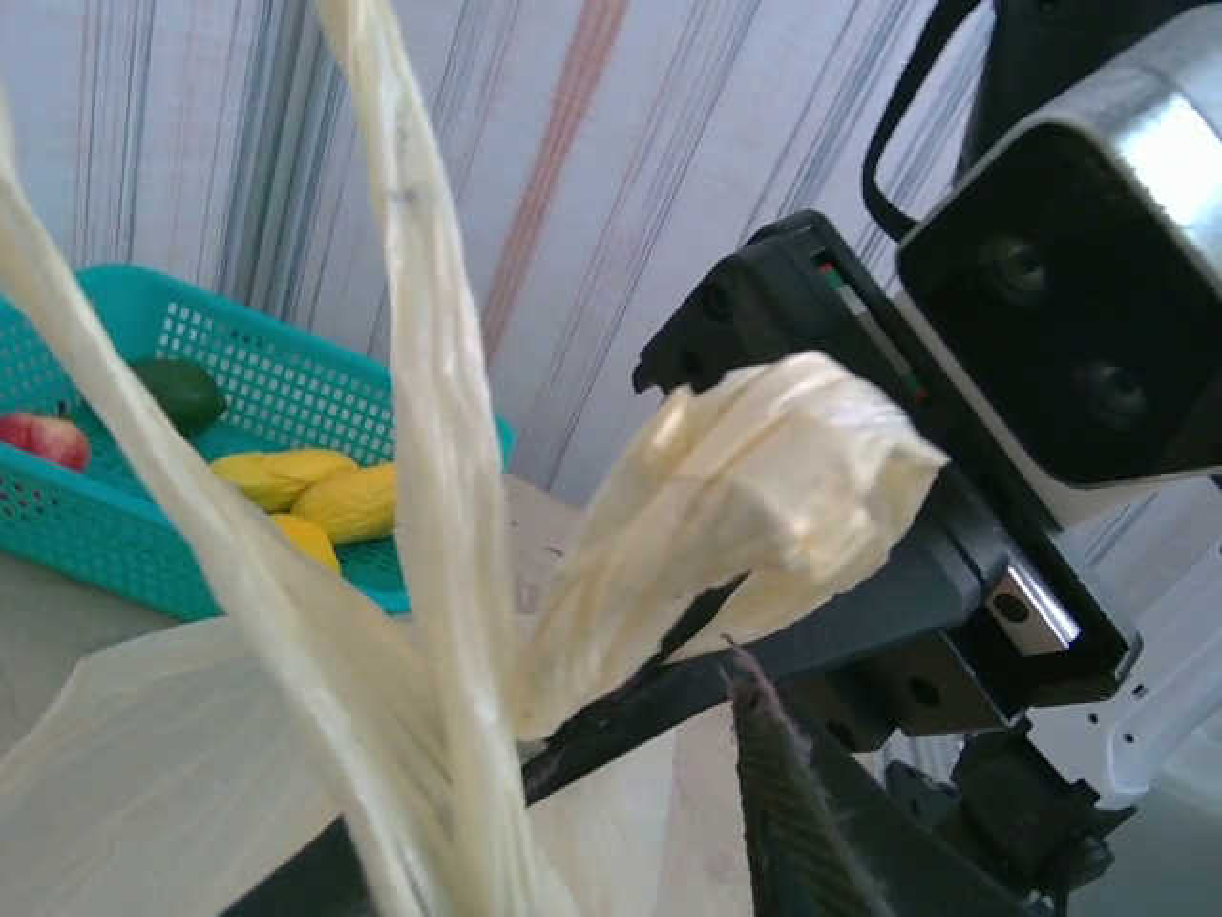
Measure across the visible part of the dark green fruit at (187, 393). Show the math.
Real span ≈ 6.1 cm
Edge pixels: (162, 359), (211, 425)
Apparent span = √((211 − 162)² + (425 − 359)²) = 82 px
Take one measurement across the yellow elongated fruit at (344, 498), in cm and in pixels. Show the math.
Real span ≈ 5.4 cm
Edge pixels: (339, 472), (352, 541)
Apparent span = √((352 − 339)² + (541 − 472)²) = 70 px
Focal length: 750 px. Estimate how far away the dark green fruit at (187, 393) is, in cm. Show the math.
Distance from the camera = focal length × real span / apparent span = 750 × 6.1 / 82 = 55.8 cm
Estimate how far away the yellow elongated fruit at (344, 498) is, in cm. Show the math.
Distance from the camera = focal length × real span / apparent span = 750 × 5.4 / 70 = 57.9 cm
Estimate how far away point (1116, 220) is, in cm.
7.2
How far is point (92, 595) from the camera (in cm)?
45.2
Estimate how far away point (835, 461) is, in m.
0.083
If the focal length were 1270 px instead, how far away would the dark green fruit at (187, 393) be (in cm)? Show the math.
Distance from the camera = focal length × real span / apparent span = 1270 × 6.1 / 82 = 94.5 cm
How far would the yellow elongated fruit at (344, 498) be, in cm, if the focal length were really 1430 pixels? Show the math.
Distance from the camera = focal length × real span / apparent span = 1430 × 5.4 / 70 = 110.3 cm
